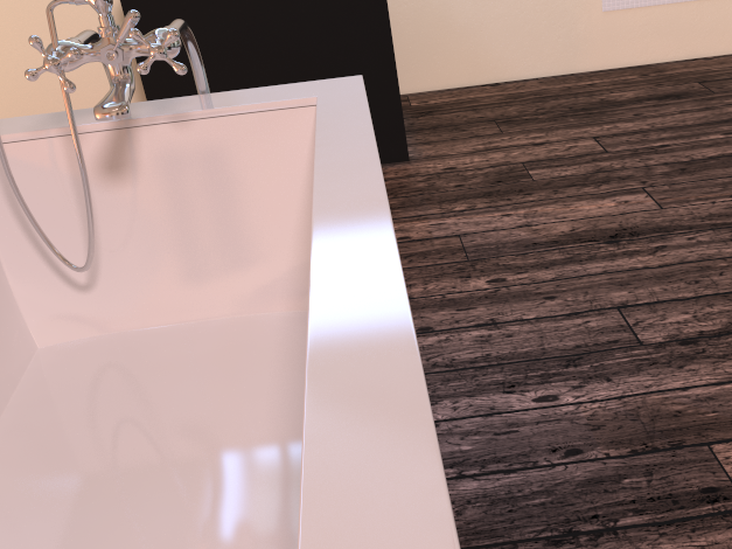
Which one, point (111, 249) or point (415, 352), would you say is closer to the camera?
point (415, 352)

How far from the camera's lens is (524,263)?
2756 mm

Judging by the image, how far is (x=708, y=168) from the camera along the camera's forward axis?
3.30 meters

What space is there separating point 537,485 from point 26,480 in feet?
2.80

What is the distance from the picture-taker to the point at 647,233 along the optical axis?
9.34ft

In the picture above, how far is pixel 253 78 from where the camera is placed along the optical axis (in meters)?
3.65

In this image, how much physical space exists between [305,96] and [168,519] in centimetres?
84

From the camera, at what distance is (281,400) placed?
1.61m

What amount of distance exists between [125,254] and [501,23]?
3.18 m

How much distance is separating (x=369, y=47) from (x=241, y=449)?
7.80 feet

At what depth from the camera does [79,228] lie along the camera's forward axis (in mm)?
1910

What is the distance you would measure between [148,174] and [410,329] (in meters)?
1.09

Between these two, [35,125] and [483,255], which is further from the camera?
[483,255]

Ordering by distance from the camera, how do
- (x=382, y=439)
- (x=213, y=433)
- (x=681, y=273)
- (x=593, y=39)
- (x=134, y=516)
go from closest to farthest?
(x=382, y=439), (x=134, y=516), (x=213, y=433), (x=681, y=273), (x=593, y=39)

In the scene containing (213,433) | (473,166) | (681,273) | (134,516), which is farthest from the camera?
(473,166)

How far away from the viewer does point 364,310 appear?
97cm

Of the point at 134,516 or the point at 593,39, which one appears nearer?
the point at 134,516

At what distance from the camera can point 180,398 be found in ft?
5.43

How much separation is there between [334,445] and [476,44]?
419 cm

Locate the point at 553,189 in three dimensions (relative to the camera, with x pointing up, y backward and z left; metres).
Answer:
(0.27, -3.29, -0.60)

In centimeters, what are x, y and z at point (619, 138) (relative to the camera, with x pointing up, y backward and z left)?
(49, -374, -92)

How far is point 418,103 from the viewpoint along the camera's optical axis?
4621 mm

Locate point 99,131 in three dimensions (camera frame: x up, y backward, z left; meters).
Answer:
(0.25, -1.88, 0.47)
